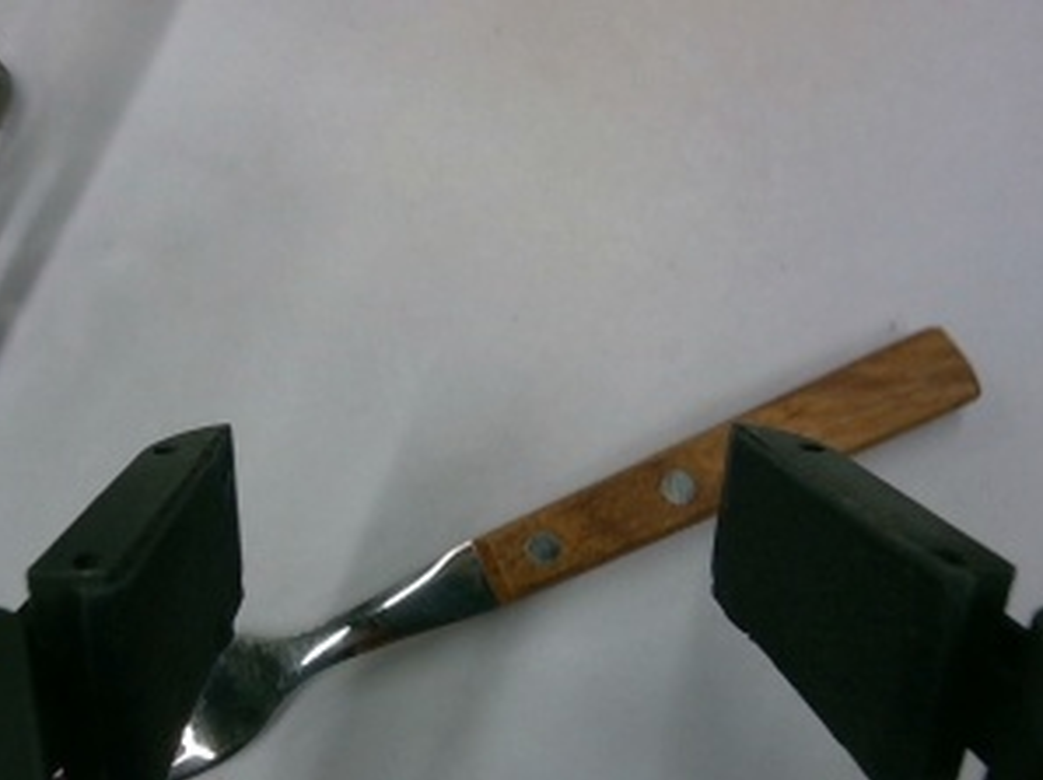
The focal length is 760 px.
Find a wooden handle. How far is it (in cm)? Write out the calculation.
Pixel: (908, 383)
Opposite edges: (484, 569), (965, 358)
Size in pixels = √((965 − 484)² + (569 − 358)²) = 525 px
True size ≈ 9.7 cm
Depth = focal length × true size / size in pixels = 760 × 9.7 / 525 = 14.0 cm
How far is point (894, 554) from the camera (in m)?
0.07
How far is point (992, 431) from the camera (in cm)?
14.6
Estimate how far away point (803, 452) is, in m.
0.09
